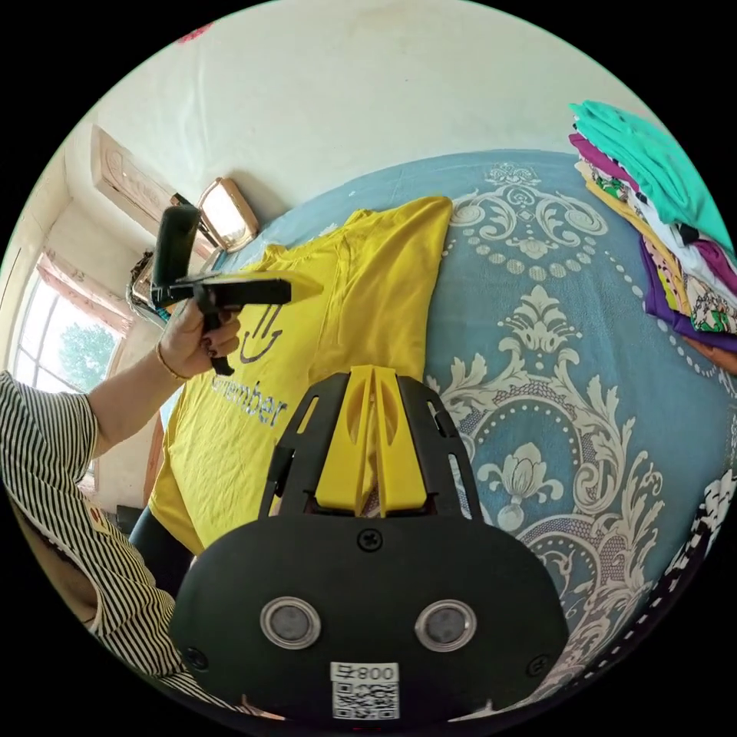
How far is the spot at (347, 330) from where the picture was taken in cm? A rough figure will do. 26 cm.
Which is farther away in this picture, the spot at (212, 259) or the spot at (424, 488)? The spot at (212, 259).
in the picture how much farther away the spot at (185, 422) is than the spot at (255, 484)
In cm, please. A rough figure will do. 21 cm.
